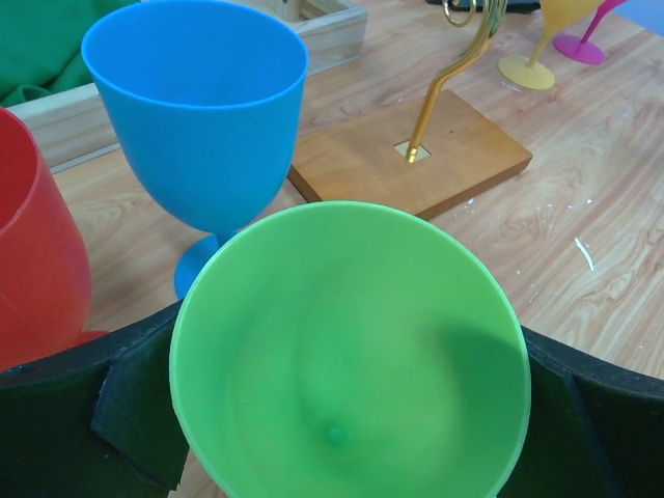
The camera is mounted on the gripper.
Query: how far to the green garment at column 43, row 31 from the fingertips
Tell me briefly.
Result: About 0.361 m from the green garment.
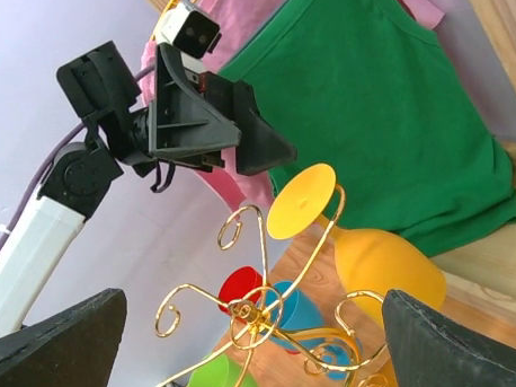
Query: how far to the wooden post at column 514, row 7 from the fingertips
Tell me briefly.
Result: About 0.283 m from the wooden post at column 514, row 7.
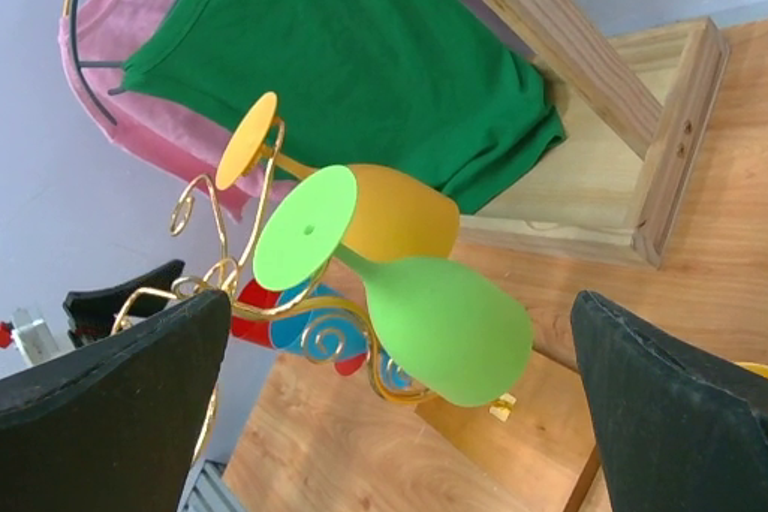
Query: how far to the rack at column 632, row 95 from the fingertips
Tell me briefly.
Result: About 0.418 m from the rack.
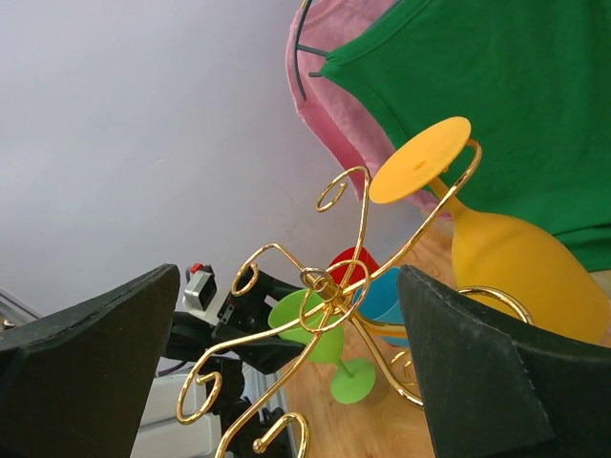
Query: how far to the green garment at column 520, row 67 from the fingertips
Tell me briefly.
Result: About 0.431 m from the green garment.
